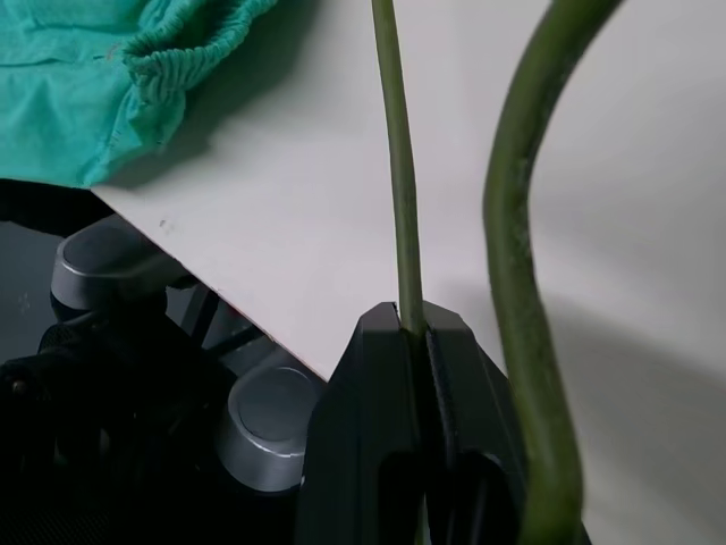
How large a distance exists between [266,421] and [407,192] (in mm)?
259

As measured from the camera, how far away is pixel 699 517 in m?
0.113

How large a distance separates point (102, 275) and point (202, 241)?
0.255m

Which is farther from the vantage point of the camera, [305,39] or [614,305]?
[305,39]

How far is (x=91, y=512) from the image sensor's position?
0.875 feet

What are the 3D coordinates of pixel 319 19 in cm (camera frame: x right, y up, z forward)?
(-1.3, 8.9, 15.7)

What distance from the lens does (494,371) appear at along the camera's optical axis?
7.0 centimetres

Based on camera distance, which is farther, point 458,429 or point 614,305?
point 614,305

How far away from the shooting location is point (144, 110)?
159 mm

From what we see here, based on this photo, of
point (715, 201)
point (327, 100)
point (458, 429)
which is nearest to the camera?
point (458, 429)

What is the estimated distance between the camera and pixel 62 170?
0.597 ft

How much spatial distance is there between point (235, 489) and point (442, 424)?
0.987 feet

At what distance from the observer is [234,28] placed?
150 mm

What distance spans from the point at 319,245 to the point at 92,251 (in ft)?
1.056

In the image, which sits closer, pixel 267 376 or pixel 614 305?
pixel 614 305

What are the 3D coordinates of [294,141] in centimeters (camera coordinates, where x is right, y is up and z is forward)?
(-2.2, 4.6, 15.9)

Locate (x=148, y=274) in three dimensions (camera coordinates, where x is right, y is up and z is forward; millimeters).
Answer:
(-192, -2, 409)

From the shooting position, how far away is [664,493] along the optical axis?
0.116 m

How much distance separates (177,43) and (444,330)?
5.72 inches

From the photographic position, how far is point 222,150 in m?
0.173

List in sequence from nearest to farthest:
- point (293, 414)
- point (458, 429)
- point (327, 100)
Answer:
1. point (458, 429)
2. point (327, 100)
3. point (293, 414)

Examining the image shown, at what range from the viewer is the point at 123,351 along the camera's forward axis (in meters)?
0.341
